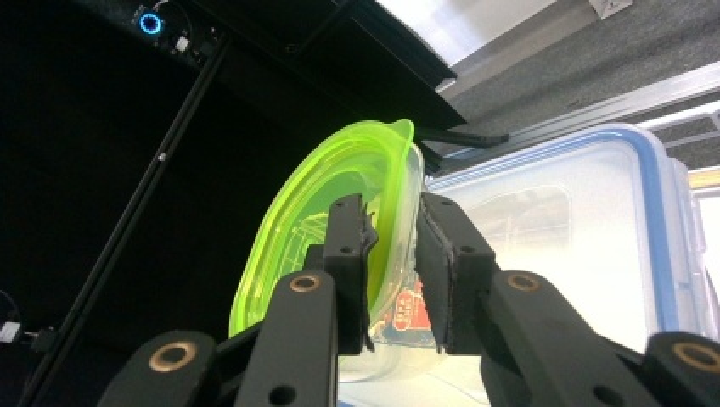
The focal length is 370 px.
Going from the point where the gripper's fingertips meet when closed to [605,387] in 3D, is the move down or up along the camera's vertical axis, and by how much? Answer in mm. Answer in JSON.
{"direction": "down", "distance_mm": 17}

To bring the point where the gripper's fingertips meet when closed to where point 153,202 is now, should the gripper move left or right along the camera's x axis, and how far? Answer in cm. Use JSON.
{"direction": "left", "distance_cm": 59.3}

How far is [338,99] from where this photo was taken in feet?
4.484

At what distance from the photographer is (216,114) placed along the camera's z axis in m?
1.169

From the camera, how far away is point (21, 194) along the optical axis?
0.885 metres

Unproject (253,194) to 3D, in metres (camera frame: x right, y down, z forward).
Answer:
(-0.354, -0.030, 1.239)

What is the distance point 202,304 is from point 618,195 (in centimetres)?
118.6

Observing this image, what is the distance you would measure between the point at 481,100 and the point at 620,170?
5.395ft

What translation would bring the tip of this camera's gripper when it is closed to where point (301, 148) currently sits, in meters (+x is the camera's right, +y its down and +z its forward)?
(-0.221, -0.207, 1.240)

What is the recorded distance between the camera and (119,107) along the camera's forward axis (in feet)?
3.364

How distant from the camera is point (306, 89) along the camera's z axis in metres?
1.333

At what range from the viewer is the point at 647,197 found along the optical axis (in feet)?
0.383

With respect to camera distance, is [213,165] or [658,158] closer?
[658,158]

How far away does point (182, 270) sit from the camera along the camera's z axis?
1.089 m

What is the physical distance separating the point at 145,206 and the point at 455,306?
112.0 cm

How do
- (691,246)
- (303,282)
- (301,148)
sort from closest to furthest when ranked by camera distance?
(303,282) → (691,246) → (301,148)

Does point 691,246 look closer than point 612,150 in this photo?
Yes

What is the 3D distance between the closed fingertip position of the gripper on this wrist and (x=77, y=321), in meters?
1.082

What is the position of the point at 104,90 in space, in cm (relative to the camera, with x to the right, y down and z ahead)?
(-70.2, -31.0, 100.8)

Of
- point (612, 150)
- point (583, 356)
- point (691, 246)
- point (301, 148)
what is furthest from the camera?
point (301, 148)

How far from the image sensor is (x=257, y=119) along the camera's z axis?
4.117ft

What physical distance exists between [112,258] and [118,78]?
0.502m

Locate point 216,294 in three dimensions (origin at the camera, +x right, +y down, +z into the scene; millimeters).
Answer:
(-445, 285, 1148)

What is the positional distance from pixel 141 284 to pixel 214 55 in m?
0.718

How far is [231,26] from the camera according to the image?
113.0 centimetres

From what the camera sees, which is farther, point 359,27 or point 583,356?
point 359,27

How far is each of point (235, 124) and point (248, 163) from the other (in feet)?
0.437
